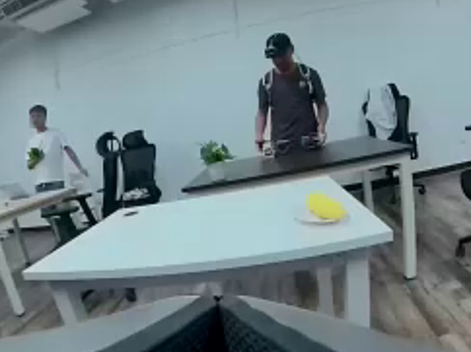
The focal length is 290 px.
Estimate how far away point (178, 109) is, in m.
3.72
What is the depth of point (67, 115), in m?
4.08
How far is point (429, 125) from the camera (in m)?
3.08
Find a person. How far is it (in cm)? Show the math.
Pixel: (285, 104)
Endpoints: (257, 93), (325, 96)
Apparent size = sqrt((325 - 257)^2 + (96 - 93)^2) = 68 px
Real size ≈ 52.2 cm
Distance = focal length * real size / apparent size = 290 * 52.2 / 68 = 222.6 cm
